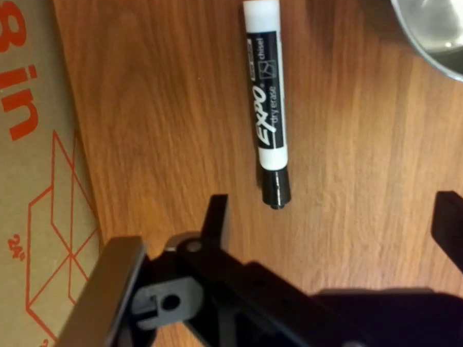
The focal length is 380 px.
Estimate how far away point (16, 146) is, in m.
0.188
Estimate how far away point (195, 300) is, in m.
0.106
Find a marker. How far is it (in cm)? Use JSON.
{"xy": [268, 100], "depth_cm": 20.1}
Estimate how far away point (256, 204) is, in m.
0.247
